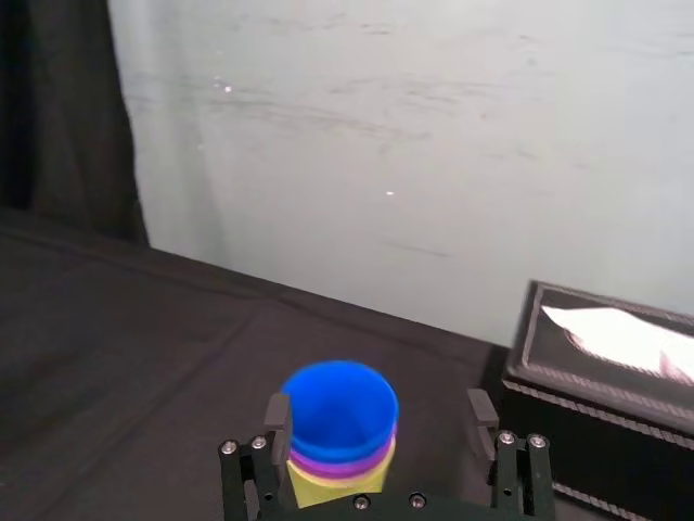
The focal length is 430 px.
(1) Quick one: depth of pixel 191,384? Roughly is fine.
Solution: Around 15 in.
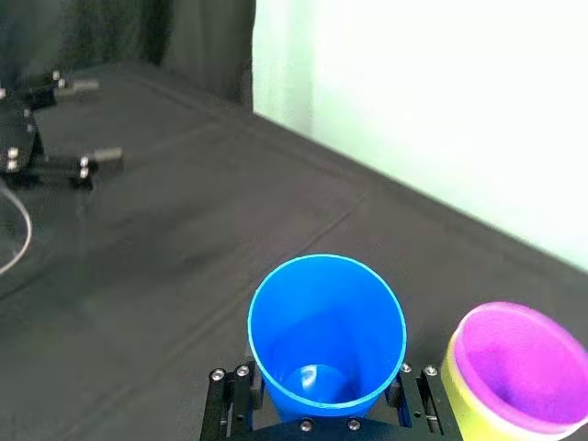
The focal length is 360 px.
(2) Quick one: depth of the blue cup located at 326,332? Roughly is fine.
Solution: Around 7 in.
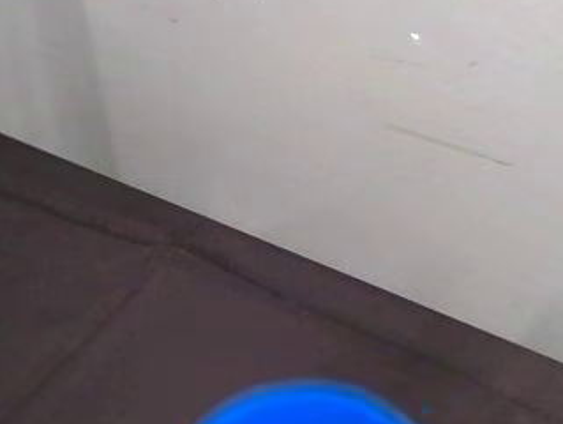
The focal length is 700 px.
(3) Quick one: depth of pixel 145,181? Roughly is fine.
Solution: Around 35 in.
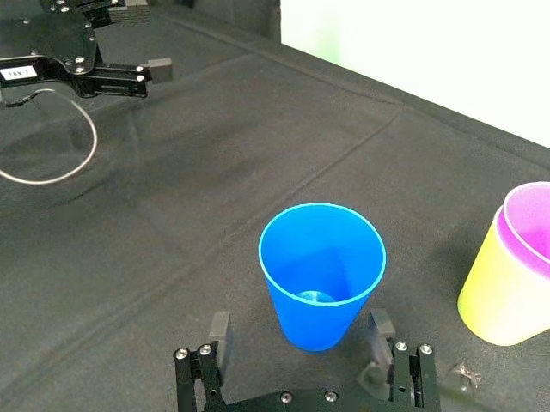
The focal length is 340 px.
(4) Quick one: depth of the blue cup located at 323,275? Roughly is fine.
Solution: Around 9 in.
